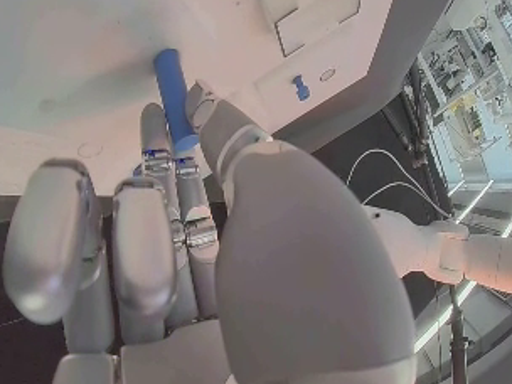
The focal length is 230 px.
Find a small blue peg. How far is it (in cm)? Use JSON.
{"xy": [170, 98], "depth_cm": 12.4}
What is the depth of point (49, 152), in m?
0.16
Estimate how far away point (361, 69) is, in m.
0.30
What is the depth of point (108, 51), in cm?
11.3
